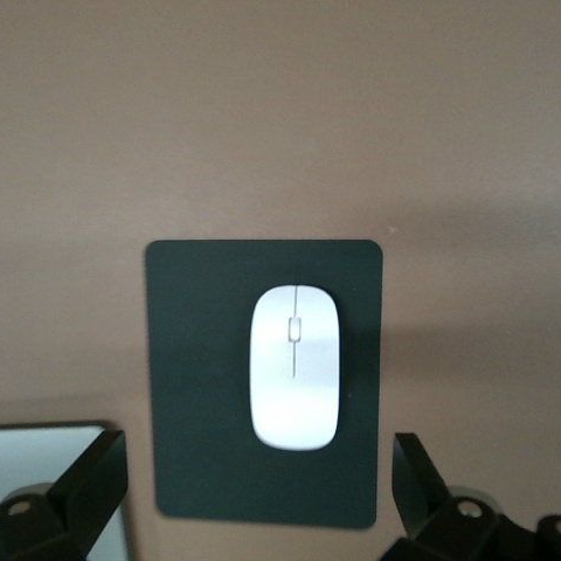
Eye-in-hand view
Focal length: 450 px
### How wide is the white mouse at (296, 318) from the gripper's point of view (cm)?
It's about 5.5 centimeters across.

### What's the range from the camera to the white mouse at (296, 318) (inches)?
I'd say 11.2 inches.

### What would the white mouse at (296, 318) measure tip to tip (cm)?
close to 11.1 centimeters

